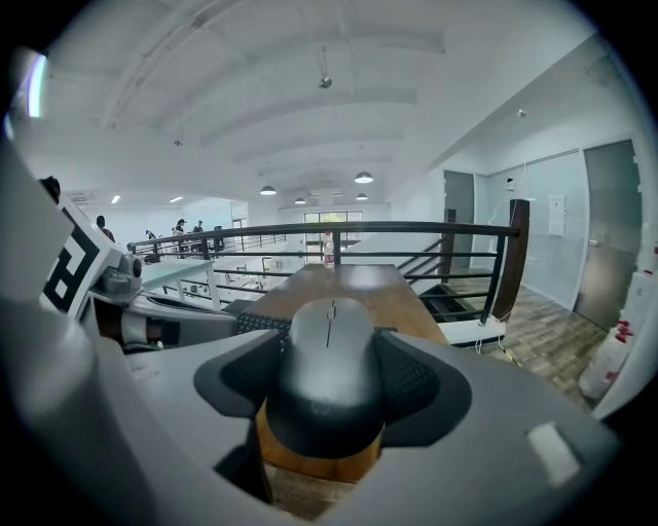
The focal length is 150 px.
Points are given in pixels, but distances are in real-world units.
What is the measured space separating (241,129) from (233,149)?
976 millimetres

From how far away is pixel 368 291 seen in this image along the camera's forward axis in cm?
61.6

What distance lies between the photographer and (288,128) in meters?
3.293

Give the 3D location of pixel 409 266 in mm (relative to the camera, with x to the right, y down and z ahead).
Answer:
(1359, 109, 2458)

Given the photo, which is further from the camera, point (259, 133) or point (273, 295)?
point (259, 133)

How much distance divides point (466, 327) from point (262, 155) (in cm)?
629.3

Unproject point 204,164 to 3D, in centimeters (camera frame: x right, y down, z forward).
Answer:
(-422.2, -321.8, 390.1)

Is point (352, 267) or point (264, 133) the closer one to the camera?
point (352, 267)

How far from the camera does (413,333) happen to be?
343 mm

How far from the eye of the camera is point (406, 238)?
2379mm

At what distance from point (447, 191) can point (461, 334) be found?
3455 mm

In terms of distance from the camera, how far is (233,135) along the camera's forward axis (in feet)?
10.264

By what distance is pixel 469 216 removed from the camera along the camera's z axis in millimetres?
3006

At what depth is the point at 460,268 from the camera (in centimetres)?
322.3

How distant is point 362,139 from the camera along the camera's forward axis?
378.5cm

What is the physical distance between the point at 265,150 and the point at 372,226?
16.448 ft

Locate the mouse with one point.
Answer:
(332, 370)

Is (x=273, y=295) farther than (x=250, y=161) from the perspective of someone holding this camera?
No
